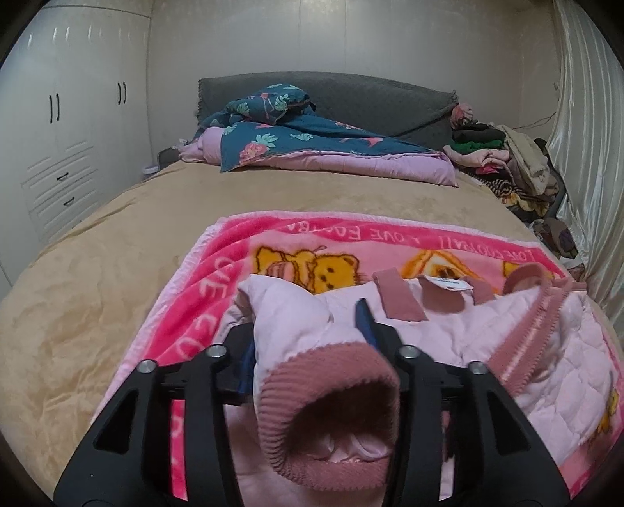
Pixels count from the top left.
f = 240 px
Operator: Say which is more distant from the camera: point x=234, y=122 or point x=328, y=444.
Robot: Point x=234, y=122.
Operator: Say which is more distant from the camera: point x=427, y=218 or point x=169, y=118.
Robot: Point x=169, y=118.
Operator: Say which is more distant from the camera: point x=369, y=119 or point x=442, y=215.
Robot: Point x=369, y=119.
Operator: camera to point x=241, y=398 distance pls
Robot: About 65 mm.
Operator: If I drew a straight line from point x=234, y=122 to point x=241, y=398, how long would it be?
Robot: About 1463 mm.
